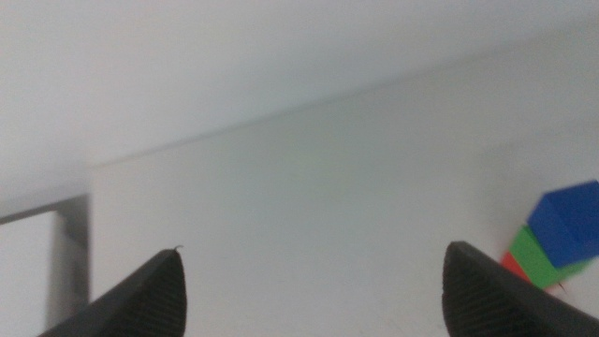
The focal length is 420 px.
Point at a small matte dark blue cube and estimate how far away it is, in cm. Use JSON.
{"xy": [564, 216], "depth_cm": 35.4}
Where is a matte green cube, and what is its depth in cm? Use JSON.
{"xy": [544, 274], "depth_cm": 40.3}
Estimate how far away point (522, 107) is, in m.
0.614
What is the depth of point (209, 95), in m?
0.592
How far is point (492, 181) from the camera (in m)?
0.550
